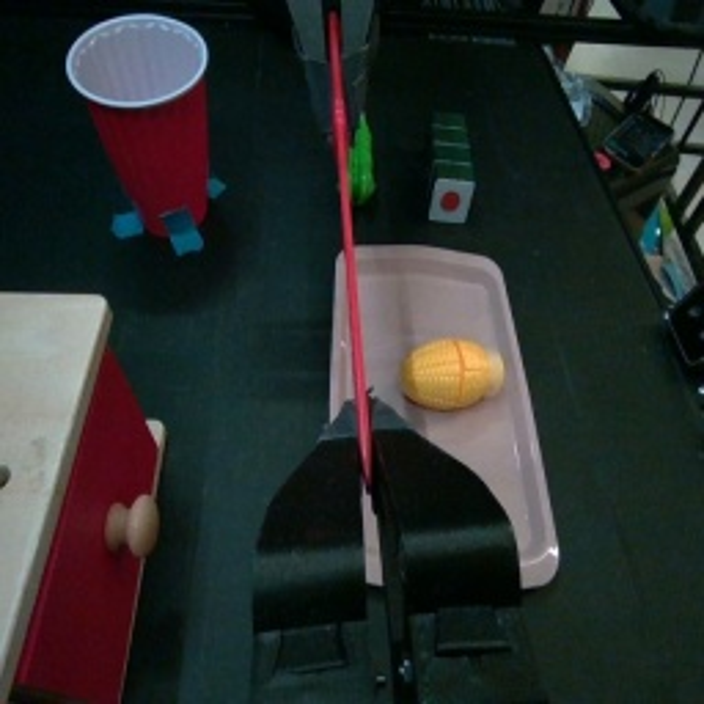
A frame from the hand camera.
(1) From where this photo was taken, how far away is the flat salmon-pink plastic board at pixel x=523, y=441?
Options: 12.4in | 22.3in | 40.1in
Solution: 12.4in
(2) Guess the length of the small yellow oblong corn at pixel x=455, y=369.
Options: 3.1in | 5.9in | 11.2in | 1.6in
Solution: 3.1in
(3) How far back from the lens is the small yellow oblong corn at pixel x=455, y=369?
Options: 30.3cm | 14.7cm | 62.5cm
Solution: 30.3cm
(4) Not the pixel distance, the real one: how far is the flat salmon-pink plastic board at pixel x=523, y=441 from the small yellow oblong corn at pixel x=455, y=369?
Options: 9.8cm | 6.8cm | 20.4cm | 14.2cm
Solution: 6.8cm
